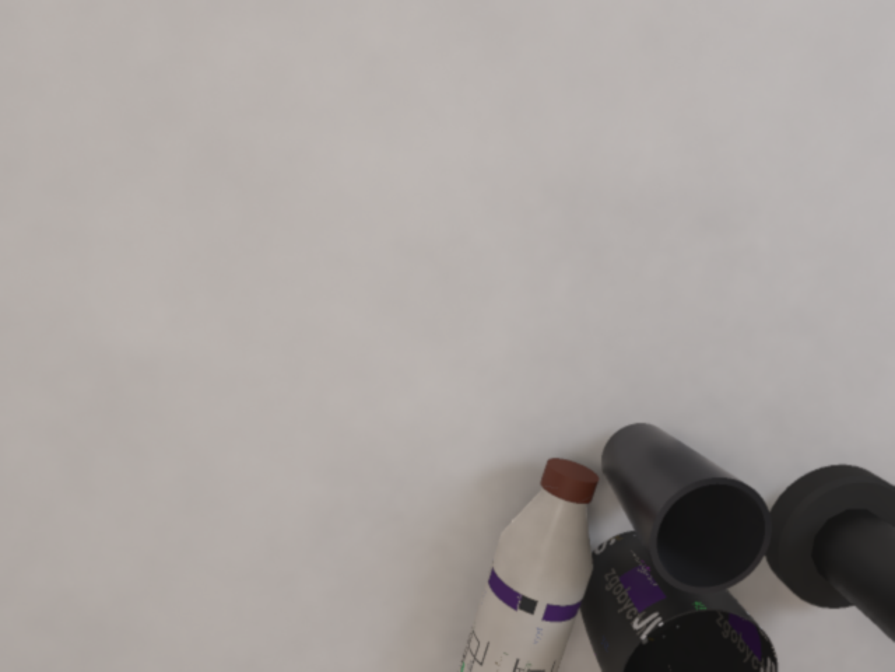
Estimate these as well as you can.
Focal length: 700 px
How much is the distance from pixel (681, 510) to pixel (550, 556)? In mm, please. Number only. 82
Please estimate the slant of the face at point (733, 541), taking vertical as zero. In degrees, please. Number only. 4
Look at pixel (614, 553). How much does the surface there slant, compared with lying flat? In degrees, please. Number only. 84
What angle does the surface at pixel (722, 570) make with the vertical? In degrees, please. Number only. 4
